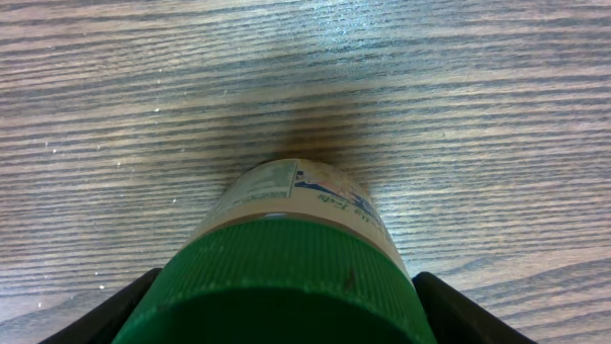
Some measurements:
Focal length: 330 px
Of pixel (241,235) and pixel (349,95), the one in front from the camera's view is pixel (241,235).
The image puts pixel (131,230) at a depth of 139 mm.
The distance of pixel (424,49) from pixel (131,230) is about 138 mm.
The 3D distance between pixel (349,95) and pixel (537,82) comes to 69 mm.
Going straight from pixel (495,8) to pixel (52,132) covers 175 mm.
